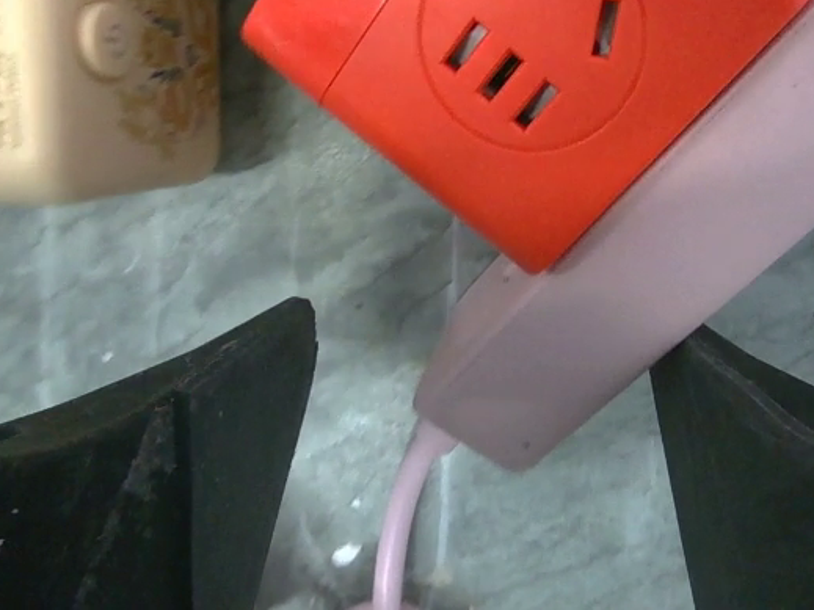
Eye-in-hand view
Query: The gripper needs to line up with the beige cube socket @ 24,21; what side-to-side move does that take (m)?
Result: Around 0.070 m to the left.
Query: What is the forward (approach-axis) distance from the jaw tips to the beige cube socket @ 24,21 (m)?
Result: Something like 0.011 m.
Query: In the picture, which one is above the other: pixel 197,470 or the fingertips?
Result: In the picture, the fingertips are above pixel 197,470.
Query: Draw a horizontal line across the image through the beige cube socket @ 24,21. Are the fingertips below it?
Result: Yes.
